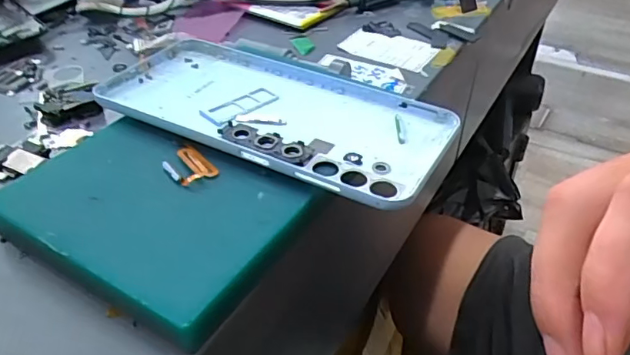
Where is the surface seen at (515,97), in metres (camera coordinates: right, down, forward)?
(0.368, -0.147, 0.978)

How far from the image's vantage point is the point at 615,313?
0.151m

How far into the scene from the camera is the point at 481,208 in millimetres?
743

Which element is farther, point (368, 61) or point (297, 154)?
point (368, 61)

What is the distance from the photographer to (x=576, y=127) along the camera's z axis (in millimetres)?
1563

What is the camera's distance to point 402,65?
1.081ft

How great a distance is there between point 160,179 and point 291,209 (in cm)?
5.8

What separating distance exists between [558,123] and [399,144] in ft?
4.989

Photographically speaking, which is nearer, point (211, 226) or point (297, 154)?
point (211, 226)

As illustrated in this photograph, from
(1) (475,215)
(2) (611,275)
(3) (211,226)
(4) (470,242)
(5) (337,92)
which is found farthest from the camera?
(1) (475,215)

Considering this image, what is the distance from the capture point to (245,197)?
21.3cm

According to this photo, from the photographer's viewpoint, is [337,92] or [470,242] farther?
[470,242]

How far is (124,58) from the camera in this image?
33.7 centimetres

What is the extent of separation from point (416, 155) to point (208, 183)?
89 millimetres

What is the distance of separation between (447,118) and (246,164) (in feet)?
0.316

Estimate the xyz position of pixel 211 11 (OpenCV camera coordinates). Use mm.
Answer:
(-76, -123, 395)

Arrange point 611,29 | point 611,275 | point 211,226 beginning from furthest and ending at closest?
point 611,29, point 211,226, point 611,275

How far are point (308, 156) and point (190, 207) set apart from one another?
0.175ft

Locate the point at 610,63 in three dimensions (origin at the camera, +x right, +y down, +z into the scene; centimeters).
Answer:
(104.4, -40.2, 187.8)

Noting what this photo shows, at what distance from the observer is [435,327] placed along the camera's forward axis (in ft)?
1.773

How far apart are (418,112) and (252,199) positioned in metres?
0.094

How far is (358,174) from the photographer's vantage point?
21.9 centimetres

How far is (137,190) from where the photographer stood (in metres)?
0.215
